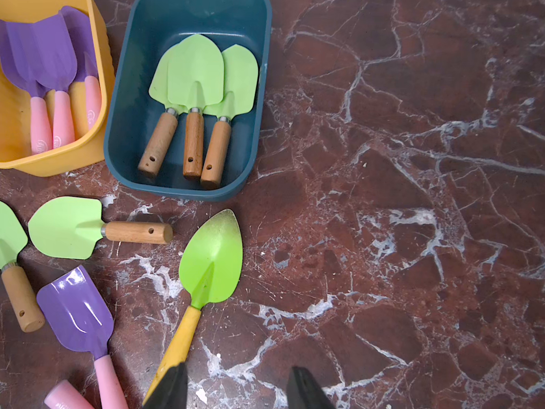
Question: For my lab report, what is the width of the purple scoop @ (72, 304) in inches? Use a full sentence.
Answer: The purple scoop @ (72, 304) is approximately 2.6 inches in width.

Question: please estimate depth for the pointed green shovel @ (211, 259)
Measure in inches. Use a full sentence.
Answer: The camera depth at the pointed green shovel @ (211, 259) is 12.6 inches.

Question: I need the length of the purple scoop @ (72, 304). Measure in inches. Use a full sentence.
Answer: At its longest, the purple scoop @ (72, 304) measures roughly 3.9 inches.

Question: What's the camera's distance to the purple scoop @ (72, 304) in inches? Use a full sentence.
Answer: The camera is separated from the purple scoop @ (72, 304) by 12.3 inches.

